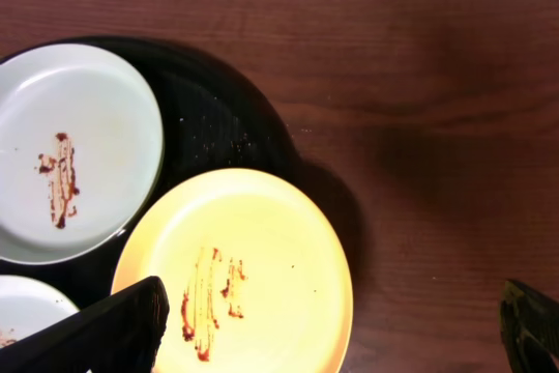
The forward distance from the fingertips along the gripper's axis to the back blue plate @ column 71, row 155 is 19.6 centimeters.
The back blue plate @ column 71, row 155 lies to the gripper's left.
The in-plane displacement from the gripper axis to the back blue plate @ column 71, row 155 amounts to 22.1 centimeters left and 2.4 centimeters down.
